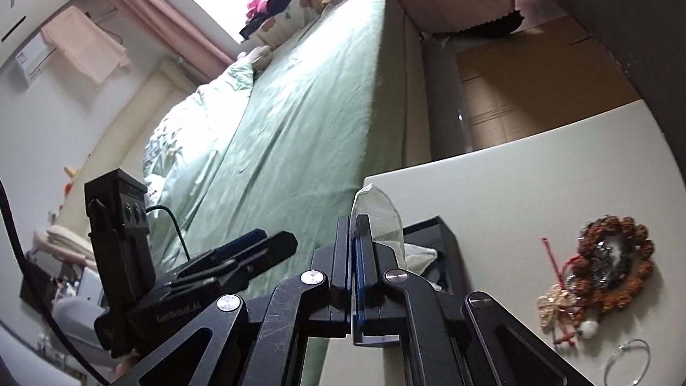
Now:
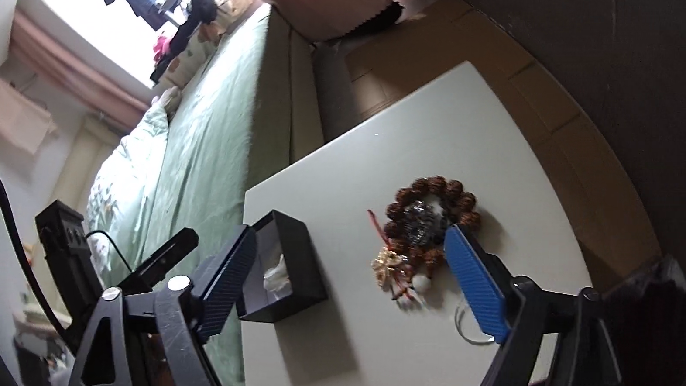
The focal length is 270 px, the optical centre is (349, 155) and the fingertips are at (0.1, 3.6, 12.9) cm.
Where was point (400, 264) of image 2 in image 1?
[570, 306]
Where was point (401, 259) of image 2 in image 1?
[575, 301]
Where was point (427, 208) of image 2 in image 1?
[607, 248]
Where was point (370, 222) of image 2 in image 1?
[544, 251]
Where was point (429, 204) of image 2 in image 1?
[609, 244]
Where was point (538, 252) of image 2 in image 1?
out of view
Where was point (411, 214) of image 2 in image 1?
[597, 253]
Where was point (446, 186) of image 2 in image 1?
[636, 230]
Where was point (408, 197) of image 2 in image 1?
[602, 234]
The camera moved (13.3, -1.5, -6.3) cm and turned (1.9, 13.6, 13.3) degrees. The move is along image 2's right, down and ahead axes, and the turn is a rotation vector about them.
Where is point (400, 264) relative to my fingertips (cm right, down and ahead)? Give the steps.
Match in image 1: (570, 306)
Lens distortion: too large to triangulate
Depth ≈ 25.4 cm
Right of the camera ≈ 5.1 cm
Down from the camera ≈ 11.0 cm
Offset = (right, down, depth) - fingertips = (5.1, 11.0, 25.4) - (0.1, 3.6, 12.9) = (5.0, 7.4, 12.5) cm
Between the fingers? no
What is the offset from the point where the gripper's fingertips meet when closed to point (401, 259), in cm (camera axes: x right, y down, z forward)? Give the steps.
Match in image 1: (575, 301)
Lens distortion: too large to triangulate
Depth ≈ 25.3 cm
Right of the camera ≈ 5.2 cm
Down from the camera ≈ 10.4 cm
Offset = (right, down, depth) - fingertips = (5.2, 10.4, 25.3) - (0.1, 3.6, 12.9) = (5.1, 6.8, 12.4) cm
Between the fingers? no
